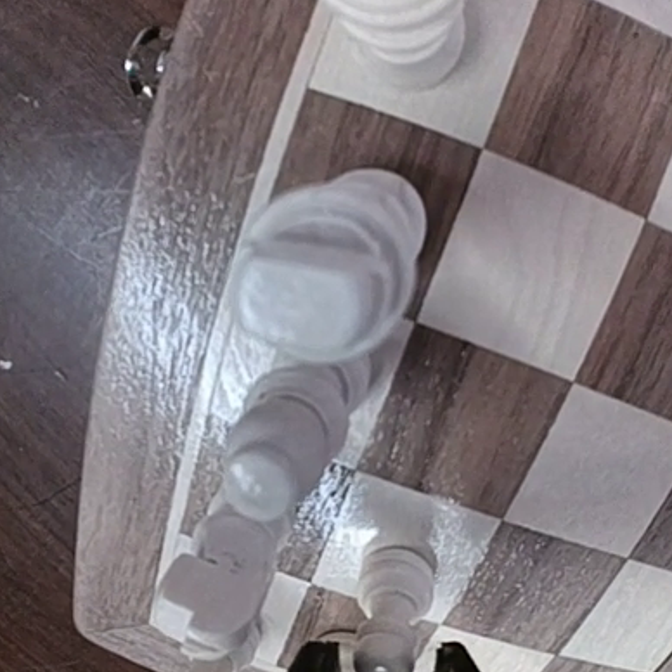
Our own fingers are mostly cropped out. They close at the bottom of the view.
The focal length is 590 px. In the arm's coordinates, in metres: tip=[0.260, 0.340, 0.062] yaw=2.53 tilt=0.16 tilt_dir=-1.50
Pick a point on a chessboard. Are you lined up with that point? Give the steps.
Chessboard: pixel (643, 420)
Spot straight below the gripper: (381, 670)
Offset right in the picture ≈ 0.047 m
Offset up in the picture ≈ 0.038 m
Picture right, in the arm's axes = (cos(yaw), sin(yaw)) = (cos(2.53), sin(2.53)) = (-0.819, 0.574)
Picture up, in the arm's axes = (-sin(yaw), cos(yaw)) = (-0.574, -0.819)
Move = offset right × picture right + offset up × picture up = 0.047 × (-0.819, 0.574) + 0.038 × (-0.574, -0.819) = (-0.060, -0.004) m
Target = tip + move = (0.260, 0.340) + (-0.060, -0.004) = (0.200, 0.336) m
Distance to move = √((-0.060)² + (-0.004)²) = 0.060 m
Lined up (within 0.02 m)? 0.060 ≥ 0.02, so no
